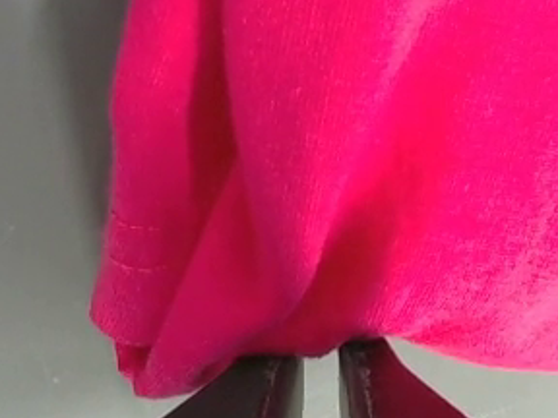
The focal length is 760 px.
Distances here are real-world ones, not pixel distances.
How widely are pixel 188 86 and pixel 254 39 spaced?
0.51 inches

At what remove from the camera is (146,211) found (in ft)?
0.38

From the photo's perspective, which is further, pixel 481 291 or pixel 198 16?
pixel 481 291

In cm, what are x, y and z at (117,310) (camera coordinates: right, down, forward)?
(-2.5, 1.6, 12.0)

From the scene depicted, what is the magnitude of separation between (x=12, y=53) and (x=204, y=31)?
0.086 feet

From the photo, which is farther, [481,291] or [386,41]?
[481,291]

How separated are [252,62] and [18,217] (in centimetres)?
4.4

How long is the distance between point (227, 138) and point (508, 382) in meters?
0.12

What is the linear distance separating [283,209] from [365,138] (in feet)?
0.05

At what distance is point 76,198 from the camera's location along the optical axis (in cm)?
11.9

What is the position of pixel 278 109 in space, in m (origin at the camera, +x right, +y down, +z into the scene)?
(0.000, -0.014, 0.105)

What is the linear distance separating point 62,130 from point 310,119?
3.7cm

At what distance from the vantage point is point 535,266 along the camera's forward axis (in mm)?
129

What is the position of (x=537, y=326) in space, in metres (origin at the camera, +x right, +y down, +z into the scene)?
(0.048, 0.022, 0.137)

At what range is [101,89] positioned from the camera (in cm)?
11.3

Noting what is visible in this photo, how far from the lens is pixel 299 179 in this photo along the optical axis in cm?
10.8

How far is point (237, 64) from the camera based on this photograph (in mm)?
104

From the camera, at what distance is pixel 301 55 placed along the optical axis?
10.2cm

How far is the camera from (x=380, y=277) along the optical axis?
0.12 m

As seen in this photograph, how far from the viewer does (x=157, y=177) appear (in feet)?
0.37
